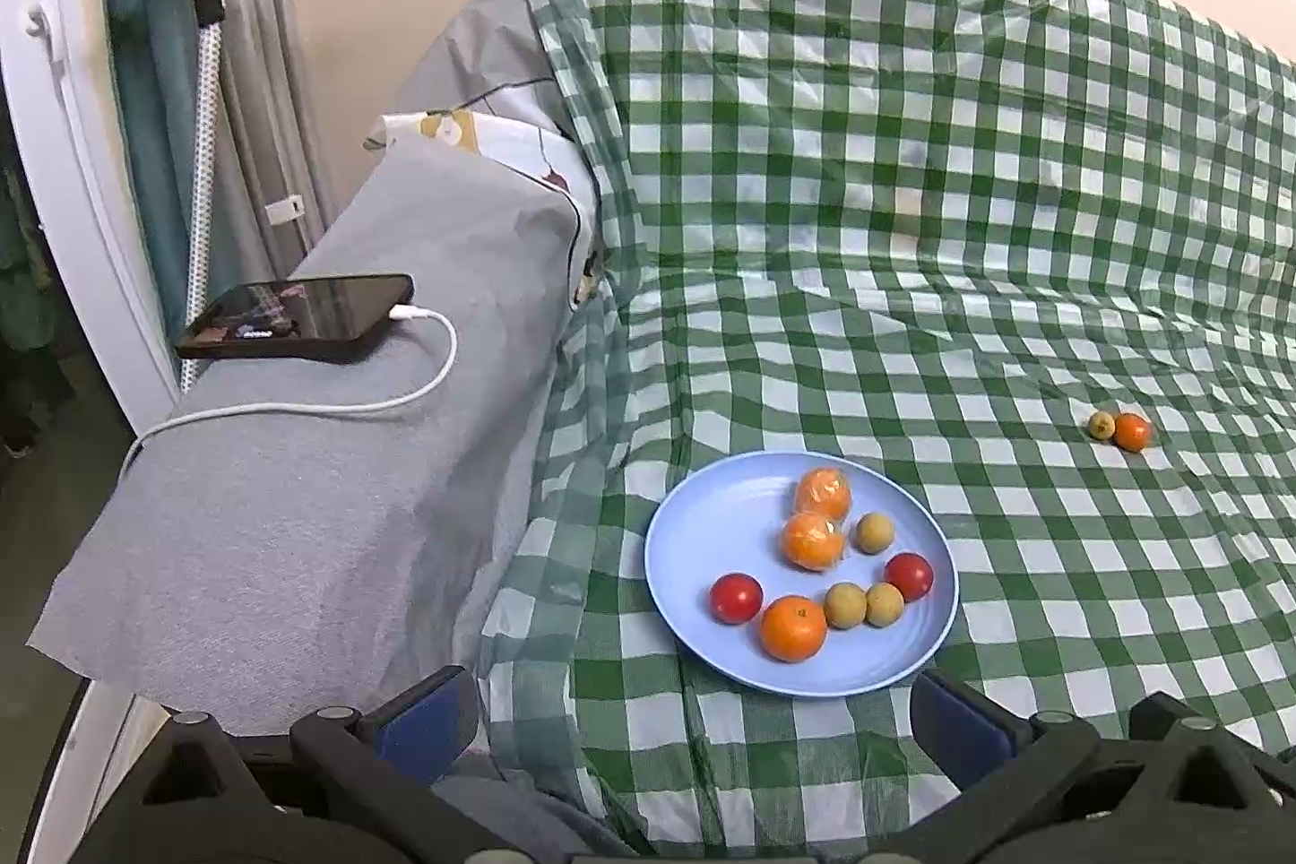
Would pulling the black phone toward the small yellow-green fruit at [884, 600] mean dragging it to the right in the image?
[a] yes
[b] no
a
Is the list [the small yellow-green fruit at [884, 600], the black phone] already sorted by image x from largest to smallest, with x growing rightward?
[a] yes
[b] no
a
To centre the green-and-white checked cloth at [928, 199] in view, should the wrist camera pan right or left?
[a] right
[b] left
a
